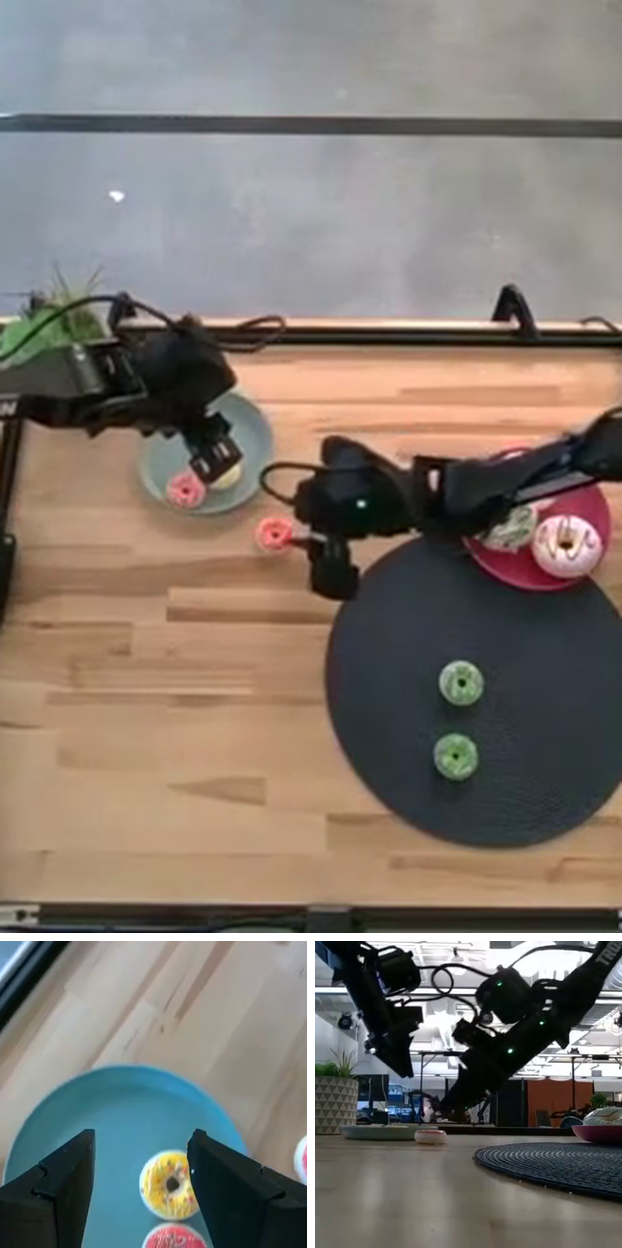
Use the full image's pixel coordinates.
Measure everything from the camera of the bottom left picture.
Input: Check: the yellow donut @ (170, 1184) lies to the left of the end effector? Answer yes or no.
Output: no
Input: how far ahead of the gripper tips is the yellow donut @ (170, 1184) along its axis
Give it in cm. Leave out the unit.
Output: 7.0
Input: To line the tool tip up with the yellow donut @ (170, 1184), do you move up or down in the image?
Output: down
